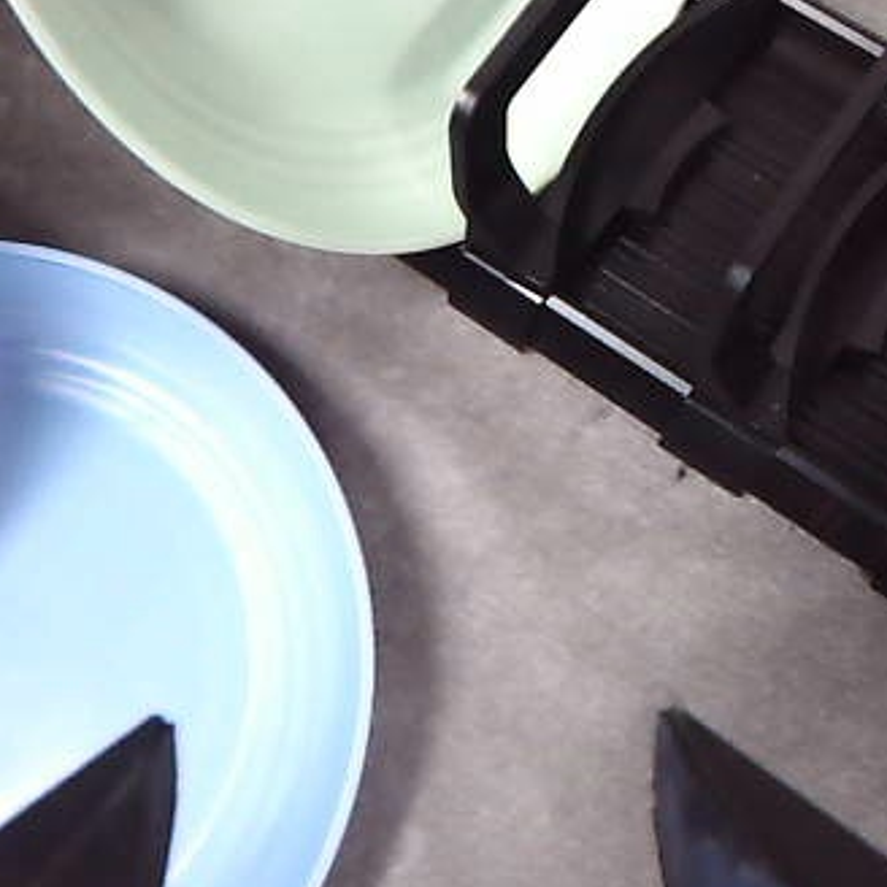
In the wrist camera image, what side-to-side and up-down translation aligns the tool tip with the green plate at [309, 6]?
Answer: left by 2.2 cm and up by 6.8 cm
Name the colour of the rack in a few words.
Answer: Black
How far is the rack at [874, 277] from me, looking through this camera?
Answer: about 28.9 cm
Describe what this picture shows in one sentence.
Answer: A gripper's two dark fingers reach in over a grey surface holding a light blue plate, a pale green plate and a black slotted rack.
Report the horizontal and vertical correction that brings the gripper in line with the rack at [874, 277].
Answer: right by 11.0 cm and up by 0.8 cm
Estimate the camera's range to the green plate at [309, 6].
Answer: about 27.2 cm
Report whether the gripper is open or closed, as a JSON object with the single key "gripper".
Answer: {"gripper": "open"}
